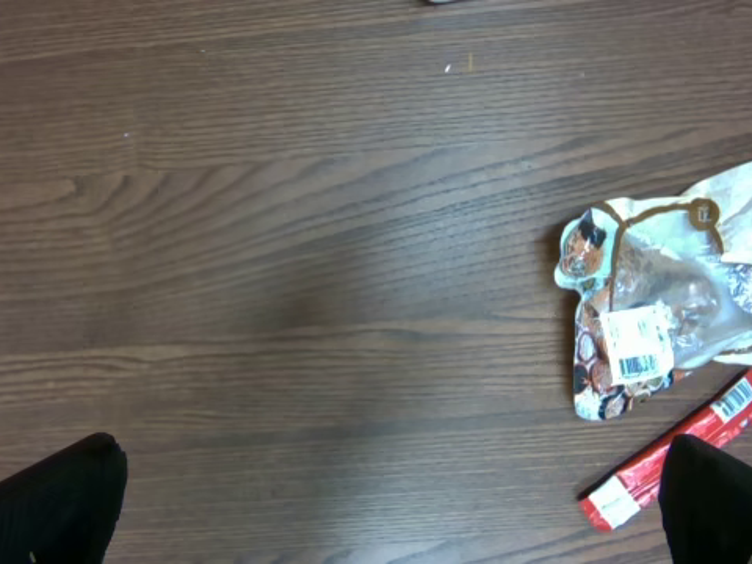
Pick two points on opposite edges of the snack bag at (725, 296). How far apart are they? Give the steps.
True size ≈ 13.1 cm
Edges: (701, 183), (739, 362)
Apparent size = √((739 - 701)² + (362 - 183)²) = 183 px
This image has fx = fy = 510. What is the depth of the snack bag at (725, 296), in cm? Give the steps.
Distance from the camera = focal length × true size / apparent size = 510 × 13.1 / 183 = 36.5 cm
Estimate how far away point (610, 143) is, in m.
0.362
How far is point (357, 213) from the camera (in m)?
0.364
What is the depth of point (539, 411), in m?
0.369
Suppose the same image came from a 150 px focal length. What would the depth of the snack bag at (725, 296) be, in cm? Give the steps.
Distance from the camera = focal length × true size / apparent size = 150 × 13.1 / 183 = 10.7 cm
